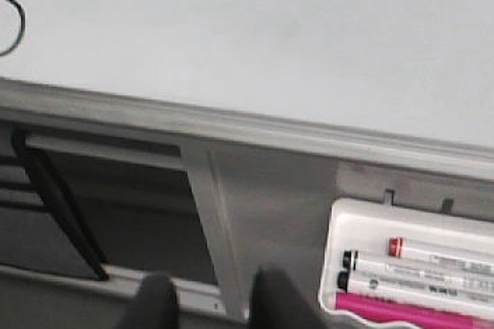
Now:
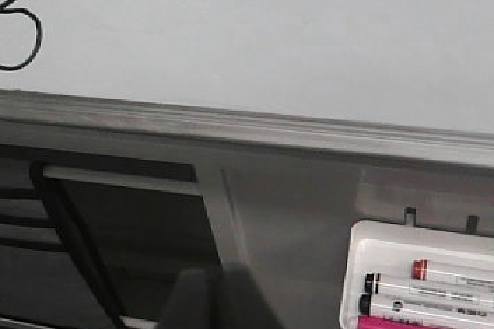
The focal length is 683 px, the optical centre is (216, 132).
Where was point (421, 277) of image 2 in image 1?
[397, 255]
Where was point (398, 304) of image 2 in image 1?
[374, 282]
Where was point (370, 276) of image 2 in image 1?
[348, 253]
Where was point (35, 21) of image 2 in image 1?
[18, 9]
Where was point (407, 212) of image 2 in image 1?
[386, 192]
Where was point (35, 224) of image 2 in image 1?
[17, 188]
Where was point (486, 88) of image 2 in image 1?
[473, 101]
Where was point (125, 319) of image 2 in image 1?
[105, 267]
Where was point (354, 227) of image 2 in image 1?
[335, 204]
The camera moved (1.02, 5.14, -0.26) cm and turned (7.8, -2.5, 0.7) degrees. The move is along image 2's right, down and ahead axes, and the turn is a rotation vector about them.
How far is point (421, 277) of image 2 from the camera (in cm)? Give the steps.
In image 1: (397, 255)
Lens distortion: small
With the camera's turn undone = (397, 255) rotated by (-7.8, 2.5, -0.7) degrees = (438, 354)
Shift in y = 354 - 277 = 77 px
Pixels from centre = 354 - 132 = 222 px
Depth = (focal length · move down - pixels from centre · move ahead) / shift = (683 · 5.14 - 222 · (-0.26)) / 77 = (3510.62 - (-57.72)) / 77 = 3568.34 / 77 = 46.3 cm
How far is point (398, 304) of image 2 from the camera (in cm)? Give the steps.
In image 1: (374, 282)
Lens distortion: small
With the camera's turn undone = (374, 282) rotated by (-7.8, 2.5, -0.7) degrees = (415, 383)
Shift in y = 383 - 304 = 79 px
Pixels from centre = 383 - 132 = 251 px
Depth = (focal length · move down - pixels from centre · move ahead) / shift = (683 · 5.14 - 251 · (-0.26)) / 79 = (3510.62 - (-65.26)) / 79 = 3575.88 / 79 = 45.3 cm
